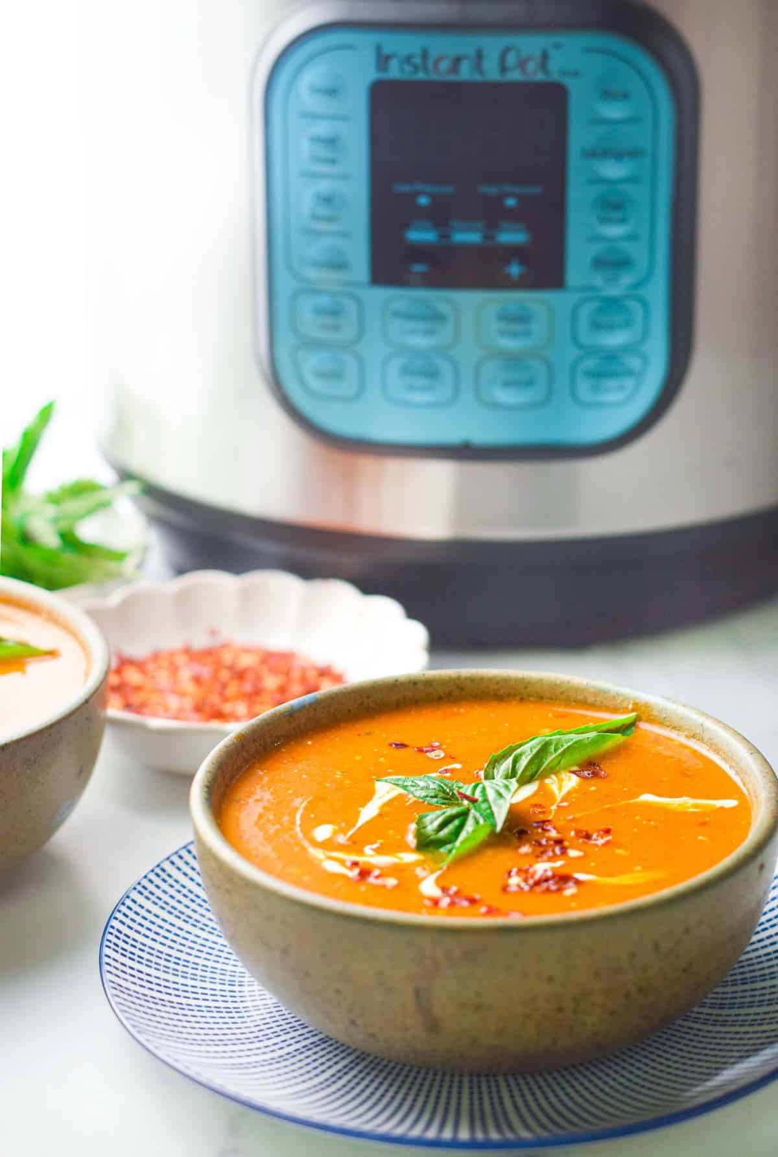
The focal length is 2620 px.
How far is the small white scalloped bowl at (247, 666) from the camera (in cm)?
86.5
